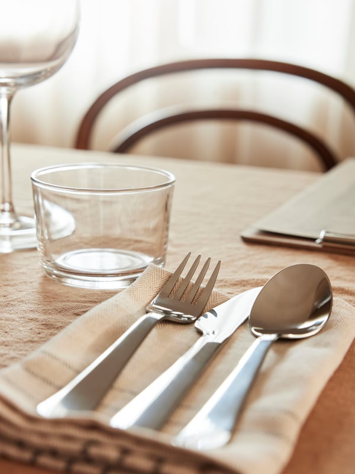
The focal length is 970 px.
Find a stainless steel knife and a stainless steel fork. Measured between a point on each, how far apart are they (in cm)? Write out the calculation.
Stainless steel knife: pixel (185, 366), depth ≈ 47.5 cm
Stainless steel fork: pixel (131, 342), depth ≈ 49.7 cm
Gap in the image plane ≈ 2.9 cm
Depth gap = 49.7 − 47.5 = 2.2 cm
Total distance = √(gap in the image plane² + depth gap²) = √(2.9² + 2.2²) = 3.6 cm
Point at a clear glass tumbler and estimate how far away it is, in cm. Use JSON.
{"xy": [100, 222], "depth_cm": 61.5}
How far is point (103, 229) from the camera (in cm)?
61.9
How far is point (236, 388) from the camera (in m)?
0.454
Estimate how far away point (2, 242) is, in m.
0.705
